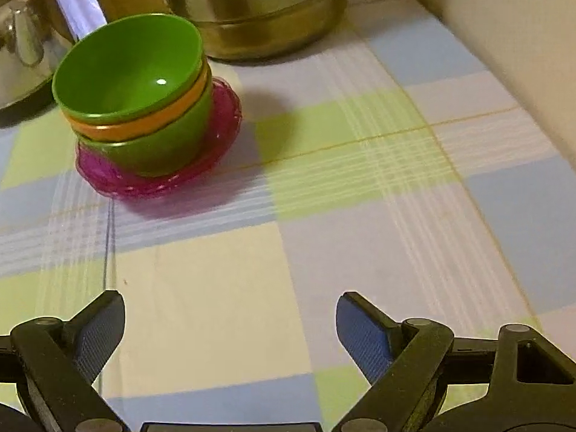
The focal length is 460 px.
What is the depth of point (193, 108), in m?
0.402
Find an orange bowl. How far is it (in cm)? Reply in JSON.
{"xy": [156, 120], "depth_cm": 38.5}
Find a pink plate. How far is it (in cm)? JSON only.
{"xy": [105, 178], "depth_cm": 45.2}
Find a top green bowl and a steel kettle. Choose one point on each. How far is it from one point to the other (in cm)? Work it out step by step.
Top green bowl: pixel (132, 66), depth ≈ 46.9 cm
Steel kettle: pixel (5, 36), depth ≈ 56.8 cm
Gap across the image ≈ 23.4 cm
Depth gap = 56.8 - 46.9 = 9.9 cm
Distance = sqrt(gap across the image^2 + depth gap^2) = sqrt(23.4^2 + 9.9^2) = 25.4 cm
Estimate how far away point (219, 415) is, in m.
0.303
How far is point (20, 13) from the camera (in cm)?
50.9
